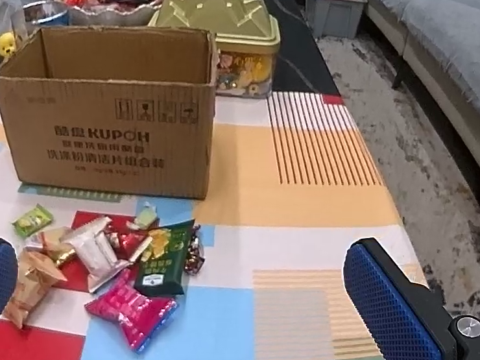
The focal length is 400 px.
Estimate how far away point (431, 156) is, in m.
1.089
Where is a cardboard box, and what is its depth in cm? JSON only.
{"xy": [101, 109], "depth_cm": 38.7}
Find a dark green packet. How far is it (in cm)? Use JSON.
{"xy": [162, 264], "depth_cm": 35.6}
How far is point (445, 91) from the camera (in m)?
1.025
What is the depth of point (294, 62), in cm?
73.7
